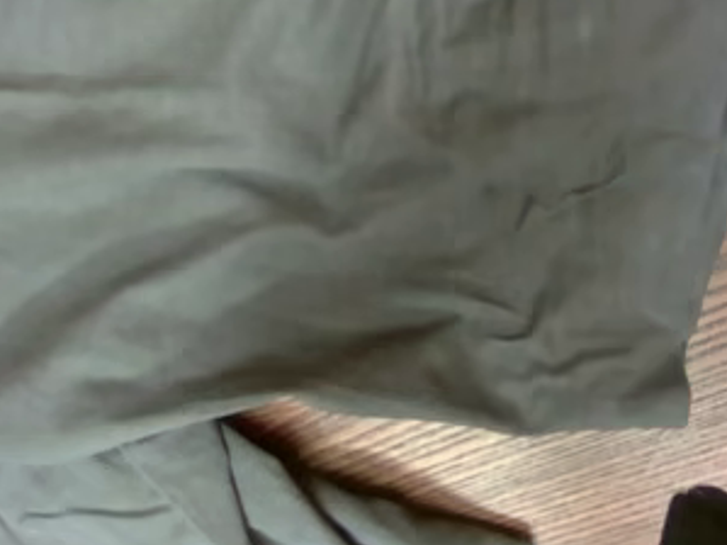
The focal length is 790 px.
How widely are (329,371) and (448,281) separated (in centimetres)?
5.0

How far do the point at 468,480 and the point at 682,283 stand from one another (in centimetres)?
9.9

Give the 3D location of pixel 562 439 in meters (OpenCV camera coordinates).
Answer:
(0.065, 0.055, 0.271)

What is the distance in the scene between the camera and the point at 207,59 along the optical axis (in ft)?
0.759

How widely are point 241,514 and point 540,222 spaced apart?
0.148 metres

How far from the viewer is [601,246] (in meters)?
0.240

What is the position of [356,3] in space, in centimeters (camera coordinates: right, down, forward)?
(-0.2, -7.7, 22.3)

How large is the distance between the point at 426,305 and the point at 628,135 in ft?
0.257

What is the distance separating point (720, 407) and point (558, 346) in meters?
0.056

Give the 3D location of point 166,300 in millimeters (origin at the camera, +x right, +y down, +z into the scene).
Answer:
(-67, 9, 262)

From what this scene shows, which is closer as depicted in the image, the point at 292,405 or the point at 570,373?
the point at 570,373

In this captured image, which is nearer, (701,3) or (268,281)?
(701,3)

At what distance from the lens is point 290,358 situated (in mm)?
265

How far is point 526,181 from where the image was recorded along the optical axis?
23.7 cm

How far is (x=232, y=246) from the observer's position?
0.833 feet

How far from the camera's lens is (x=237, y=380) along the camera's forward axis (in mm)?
267

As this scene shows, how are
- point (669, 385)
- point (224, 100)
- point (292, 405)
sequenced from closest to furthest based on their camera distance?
1. point (224, 100)
2. point (669, 385)
3. point (292, 405)

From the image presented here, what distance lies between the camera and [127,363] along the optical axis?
0.877 feet

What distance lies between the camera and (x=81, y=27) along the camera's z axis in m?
0.230

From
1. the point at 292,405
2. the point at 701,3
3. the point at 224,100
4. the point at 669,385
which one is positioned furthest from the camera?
the point at 292,405

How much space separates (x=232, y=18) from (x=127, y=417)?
0.140 meters

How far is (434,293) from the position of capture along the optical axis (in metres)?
0.253

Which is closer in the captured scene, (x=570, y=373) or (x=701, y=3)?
(x=701, y=3)
